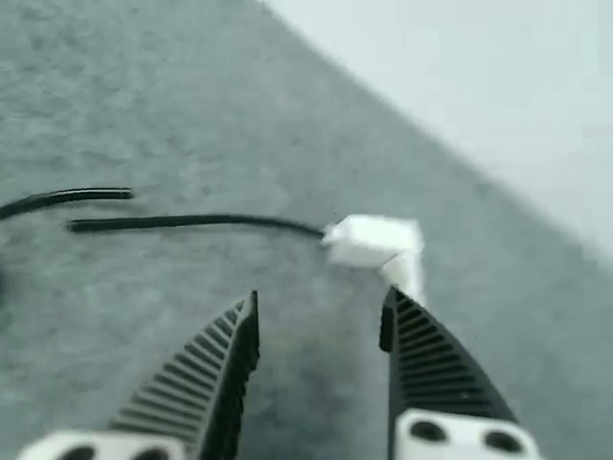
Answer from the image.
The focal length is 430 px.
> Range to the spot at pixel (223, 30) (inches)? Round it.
10 in
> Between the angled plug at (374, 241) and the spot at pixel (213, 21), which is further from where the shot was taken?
the spot at pixel (213, 21)
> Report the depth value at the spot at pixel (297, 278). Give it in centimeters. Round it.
20 cm
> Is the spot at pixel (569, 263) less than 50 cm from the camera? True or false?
true
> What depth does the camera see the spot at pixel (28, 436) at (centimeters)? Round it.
13 cm
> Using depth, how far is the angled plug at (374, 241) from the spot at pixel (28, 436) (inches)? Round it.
6 in
